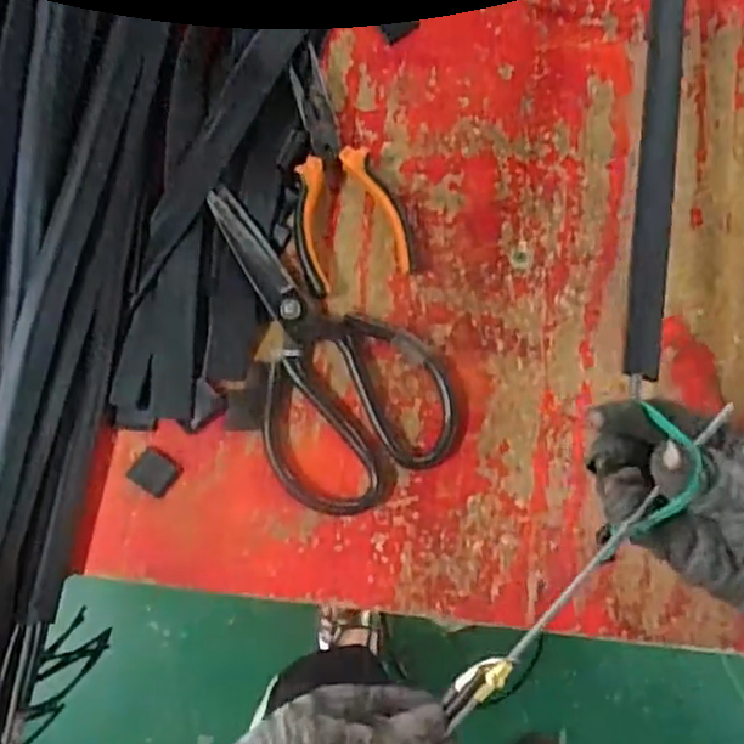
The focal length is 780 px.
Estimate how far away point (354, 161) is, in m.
0.48
